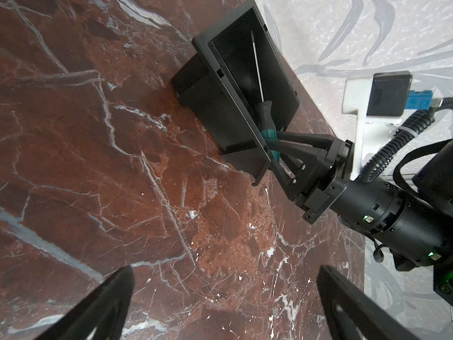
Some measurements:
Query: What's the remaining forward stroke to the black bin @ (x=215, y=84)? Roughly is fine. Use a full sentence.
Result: The black bin @ (x=215, y=84) lies ahead of the gripper tips, along the gripper axis, by 15 centimeters.
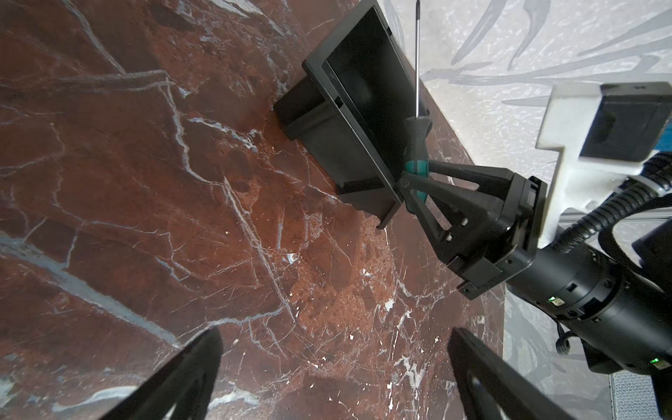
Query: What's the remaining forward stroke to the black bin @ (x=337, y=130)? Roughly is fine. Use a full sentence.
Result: The black bin @ (x=337, y=130) lies ahead of the gripper tips, along the gripper axis, by 15 centimeters.
